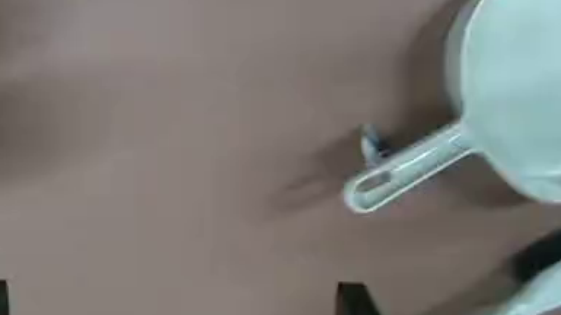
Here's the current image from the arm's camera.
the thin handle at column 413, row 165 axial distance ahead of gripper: 33.0 centimetres
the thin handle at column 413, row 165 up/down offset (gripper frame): down by 4.0 centimetres
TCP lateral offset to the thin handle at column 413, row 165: right by 18.0 centimetres
